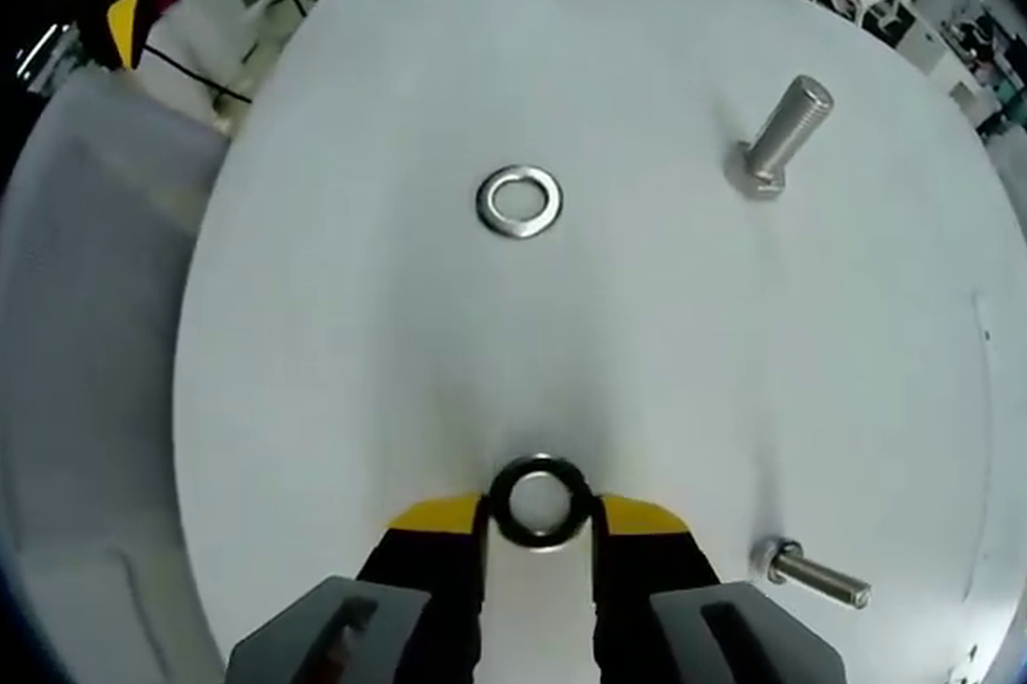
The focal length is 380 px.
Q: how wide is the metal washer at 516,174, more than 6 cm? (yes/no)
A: No.
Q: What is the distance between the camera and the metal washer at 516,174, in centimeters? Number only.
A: 15.0
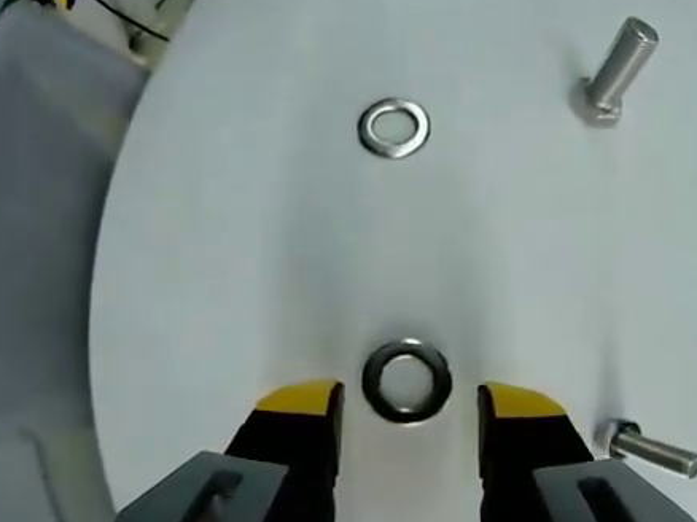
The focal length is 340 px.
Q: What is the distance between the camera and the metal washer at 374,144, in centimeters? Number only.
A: 15.5
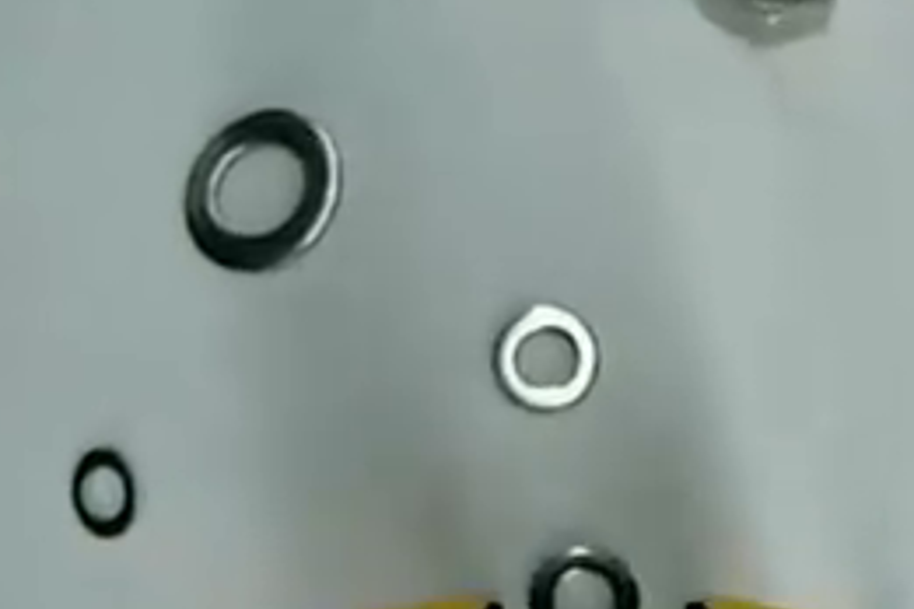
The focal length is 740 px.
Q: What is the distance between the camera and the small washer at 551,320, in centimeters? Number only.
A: 13.7
